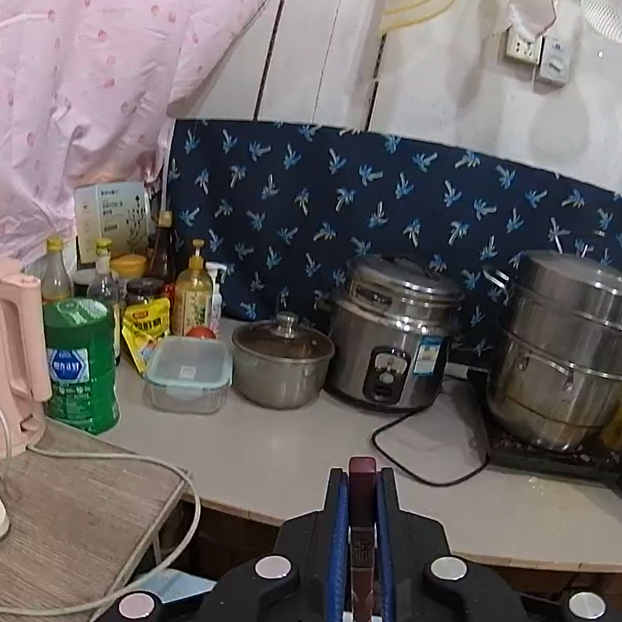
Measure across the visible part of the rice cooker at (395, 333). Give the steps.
Real span ~ 22.3 cm
Edges: (331, 324), (451, 342)
Span in pixels = sqrt((451 - 331)**2 + (342 - 324)**2) = 121 px
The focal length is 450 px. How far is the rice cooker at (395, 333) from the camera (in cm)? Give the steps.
Distance = focal length * real span / span in pixels = 450 * 22.3 / 121 = 82.9 cm
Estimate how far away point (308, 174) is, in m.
0.942
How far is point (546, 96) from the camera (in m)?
0.908
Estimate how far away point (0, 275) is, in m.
0.384
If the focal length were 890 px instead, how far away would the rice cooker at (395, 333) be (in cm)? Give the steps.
Distance = focal length * real span / span in pixels = 890 * 22.3 / 121 = 164.0 cm
